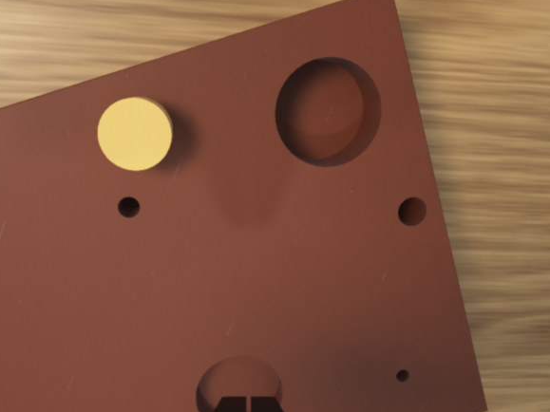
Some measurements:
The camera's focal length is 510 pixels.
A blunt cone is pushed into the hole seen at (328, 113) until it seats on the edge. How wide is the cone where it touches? Roughly 4 centimeters.
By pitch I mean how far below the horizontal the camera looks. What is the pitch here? Roughly 74 deg.
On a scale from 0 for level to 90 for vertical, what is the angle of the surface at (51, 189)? Roughly 0 deg.
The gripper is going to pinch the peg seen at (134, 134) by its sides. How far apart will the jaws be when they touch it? Roughly 2 centimeters.
